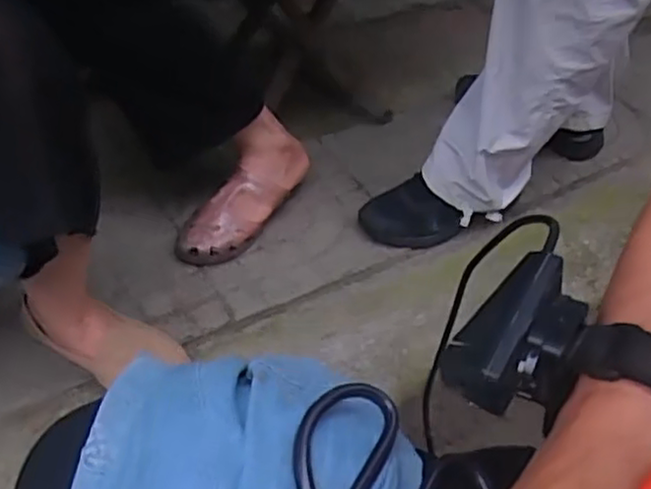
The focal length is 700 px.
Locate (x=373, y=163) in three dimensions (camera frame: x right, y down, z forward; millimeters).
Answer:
(81, -137, 1180)

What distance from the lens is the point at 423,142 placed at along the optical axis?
48.85 inches

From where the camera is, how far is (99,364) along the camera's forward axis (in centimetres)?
79.2

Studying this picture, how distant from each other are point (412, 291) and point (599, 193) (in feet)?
1.392

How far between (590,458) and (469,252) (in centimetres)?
78.7

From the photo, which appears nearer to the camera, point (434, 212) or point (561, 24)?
point (561, 24)

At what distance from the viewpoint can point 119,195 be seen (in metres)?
1.004

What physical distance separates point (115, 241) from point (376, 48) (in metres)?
0.728

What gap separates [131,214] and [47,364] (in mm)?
260

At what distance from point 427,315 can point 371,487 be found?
22.54 inches

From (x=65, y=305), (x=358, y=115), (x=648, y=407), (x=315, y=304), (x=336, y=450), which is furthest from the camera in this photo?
(x=358, y=115)

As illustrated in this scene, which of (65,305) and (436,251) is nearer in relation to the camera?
(65,305)

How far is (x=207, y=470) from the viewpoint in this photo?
0.352 metres

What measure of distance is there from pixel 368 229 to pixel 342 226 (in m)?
0.054

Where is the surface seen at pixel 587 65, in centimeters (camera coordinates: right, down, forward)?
(30.7, -20.9, 82.2)

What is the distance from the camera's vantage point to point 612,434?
24.7 centimetres

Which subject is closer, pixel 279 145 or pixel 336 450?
pixel 336 450

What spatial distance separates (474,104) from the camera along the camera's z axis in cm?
93.2

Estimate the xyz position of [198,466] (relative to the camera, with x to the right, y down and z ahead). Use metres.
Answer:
(-0.064, 0.112, 0.353)

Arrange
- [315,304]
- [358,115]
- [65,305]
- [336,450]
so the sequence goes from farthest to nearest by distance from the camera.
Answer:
1. [358,115]
2. [315,304]
3. [65,305]
4. [336,450]

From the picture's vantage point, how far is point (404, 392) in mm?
909

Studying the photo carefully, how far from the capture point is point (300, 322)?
0.913 metres

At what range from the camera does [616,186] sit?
118.2 centimetres
